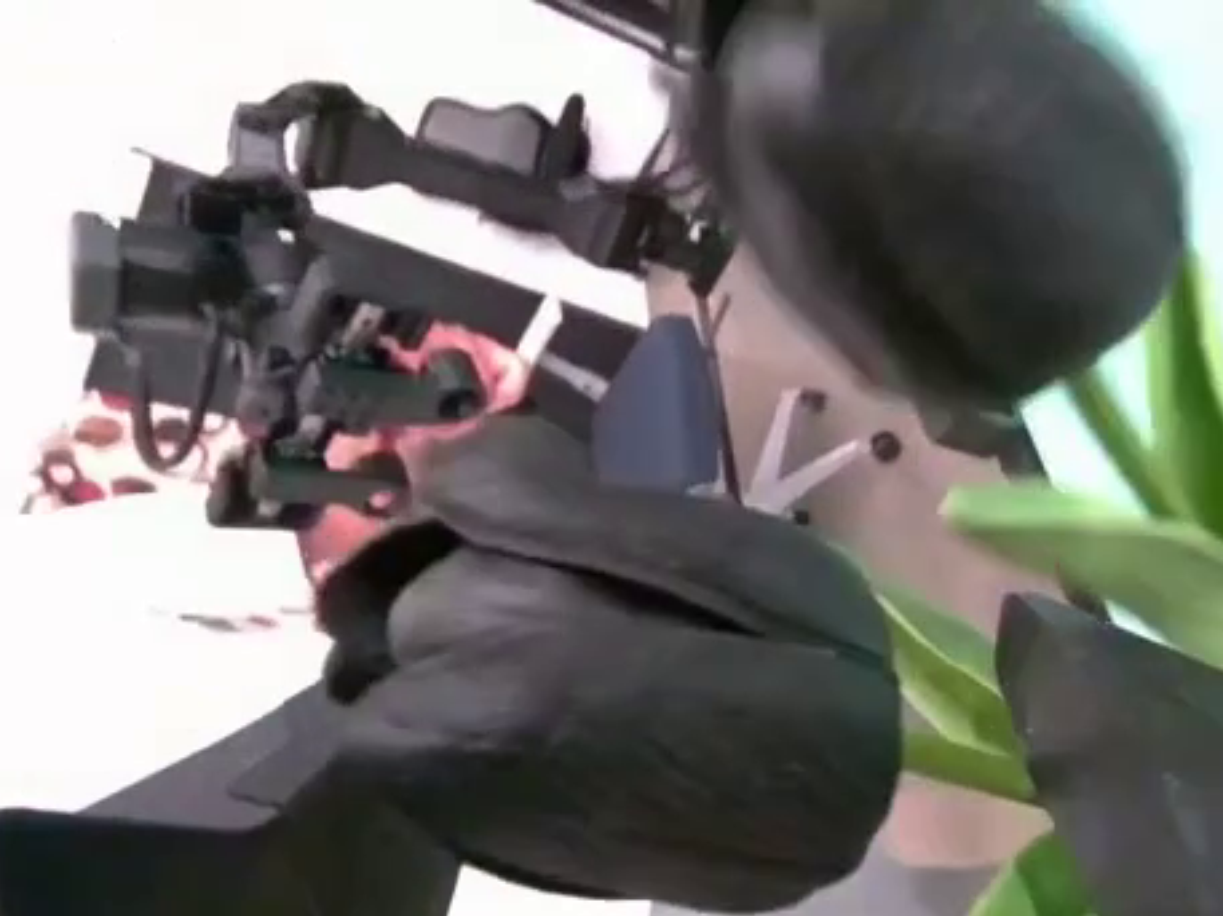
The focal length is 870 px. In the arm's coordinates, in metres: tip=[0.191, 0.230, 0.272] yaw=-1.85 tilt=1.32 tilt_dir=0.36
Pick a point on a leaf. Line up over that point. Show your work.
Leaf: at (1154, 563)
Spot straight below the gripper: right of the image
Error right in the image ~ 0.036 m (measured parallel to the ground, though from here the point appears left of the landing spot)
Error up in the image ~ -0.001 m
Image right, in the arm's axes = (cos(yaw), sin(yaw)) = (cos(-1.85), sin(-1.85)) = (-0.276, -0.961)
Image up, in the arm's axes = (-sin(yaw), cos(yaw)) = (0.961, -0.276)
Move = error right * image right + error up * image up = 0.036 * (-0.276, -0.961) + (-0.001) * (0.961, -0.276) = (-0.011, -0.034) m
Goal = tip + move = (0.191, 0.230) + (-0.011, -0.034) = (0.180, 0.196) m
Distance to move = sqrt((-0.011)**2 + (-0.034)**2) = 0.036 m
Lined up before moving (within 0.02 m)? 0.036 >= 0.02, so no
